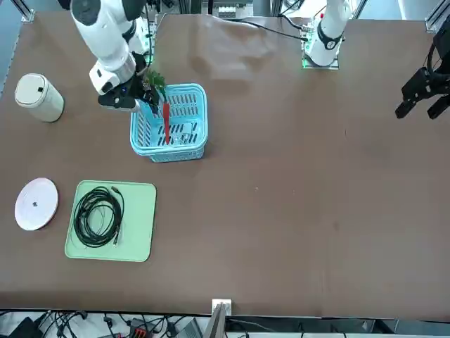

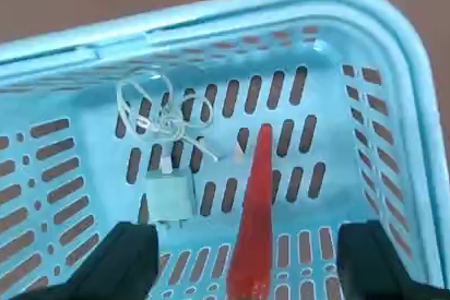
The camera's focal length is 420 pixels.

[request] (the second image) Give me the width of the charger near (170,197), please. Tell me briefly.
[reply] Measured across, the charger near (170,197) comes to 4.4 cm.
